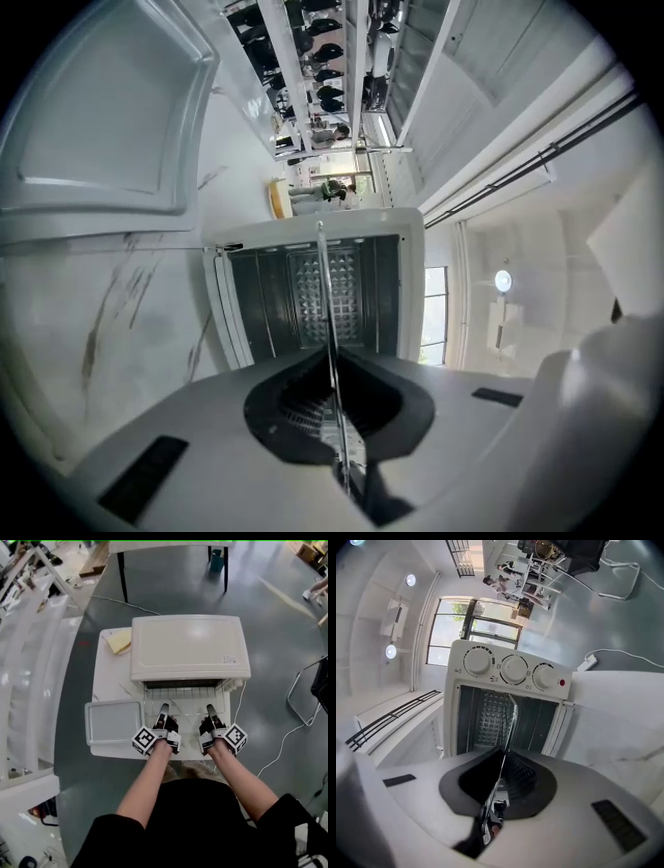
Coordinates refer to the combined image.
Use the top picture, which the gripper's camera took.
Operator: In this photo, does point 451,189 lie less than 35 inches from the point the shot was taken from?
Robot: No
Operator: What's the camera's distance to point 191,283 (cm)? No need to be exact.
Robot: About 15 centimetres
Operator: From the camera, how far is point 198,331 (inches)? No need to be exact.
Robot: About 6 inches
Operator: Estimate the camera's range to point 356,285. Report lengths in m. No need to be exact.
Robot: About 0.43 metres
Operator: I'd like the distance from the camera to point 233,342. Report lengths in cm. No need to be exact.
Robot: About 18 centimetres
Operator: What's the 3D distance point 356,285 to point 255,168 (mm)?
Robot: About 396 millimetres
